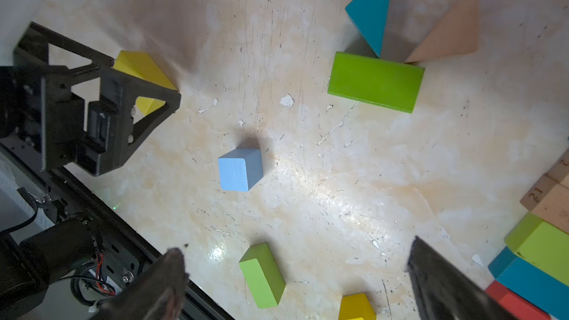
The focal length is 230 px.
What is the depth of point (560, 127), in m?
0.16
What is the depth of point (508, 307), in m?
0.17
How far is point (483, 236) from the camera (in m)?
0.18
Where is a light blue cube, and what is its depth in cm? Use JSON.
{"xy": [240, 164], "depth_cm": 21.1}
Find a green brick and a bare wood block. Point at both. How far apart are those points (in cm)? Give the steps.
Green brick: at (380, 82), depth ≈ 16.3 cm
Bare wood block: at (553, 202), depth ≈ 15.5 cm
Difference across the image ≈ 13.6 cm
Depth difference = 16.3 - 15.5 = 0.8 cm
Total distance = sqrt(difference across the image^2 + depth difference^2) = sqrt(13.6^2 + 0.8^2) = 13.6 cm
